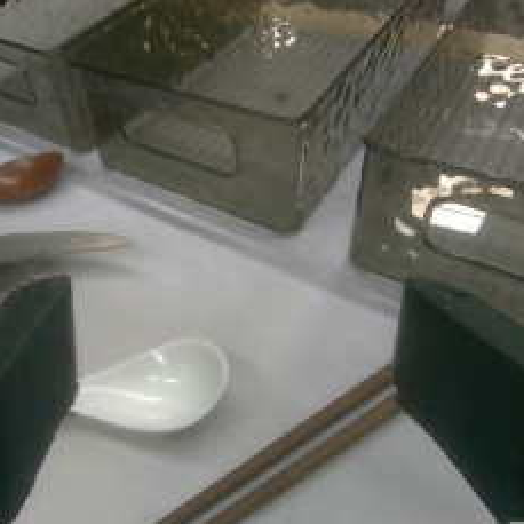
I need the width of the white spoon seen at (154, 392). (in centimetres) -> About 3.8 centimetres.
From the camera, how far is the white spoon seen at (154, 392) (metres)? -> Roughly 0.232 metres.
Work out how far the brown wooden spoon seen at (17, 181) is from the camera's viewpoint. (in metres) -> That's 0.324 metres.
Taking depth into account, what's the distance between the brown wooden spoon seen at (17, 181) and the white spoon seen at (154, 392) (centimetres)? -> Around 17.6 centimetres.
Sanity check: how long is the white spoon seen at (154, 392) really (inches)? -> Around 2.6 inches, longest side.
